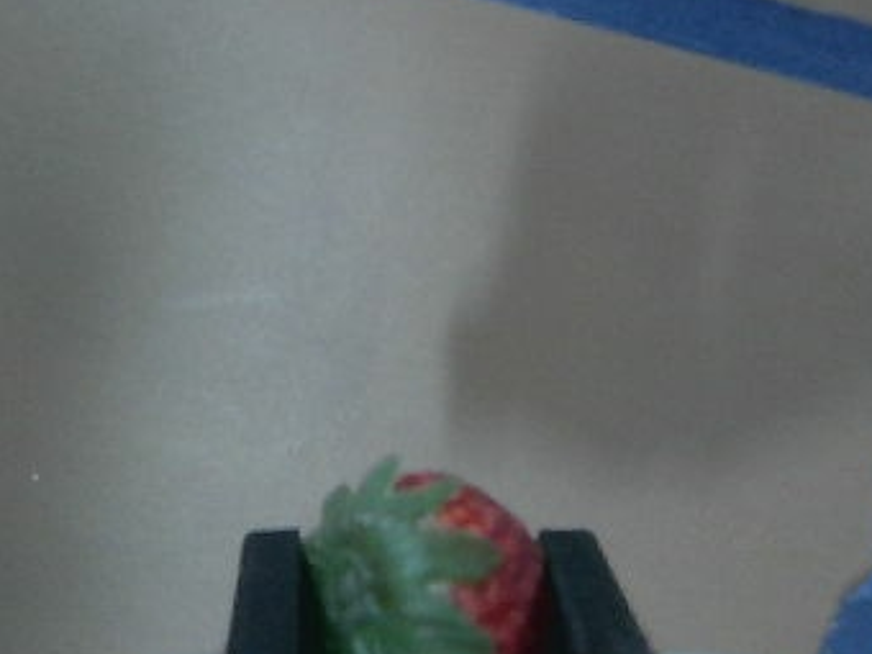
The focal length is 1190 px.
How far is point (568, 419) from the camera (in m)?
0.181
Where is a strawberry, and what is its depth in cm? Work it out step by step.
Pixel: (424, 570)
Opposite edges: (321, 606), (542, 606)
Size in the image = 542 - 321 = 221 px
Physical size ≈ 2.5 cm
Depth = focal length * physical size / size in the image = 1190 * 2.5 / 221 = 13.5 cm
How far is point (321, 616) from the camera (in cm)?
13.9
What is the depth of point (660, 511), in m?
0.181
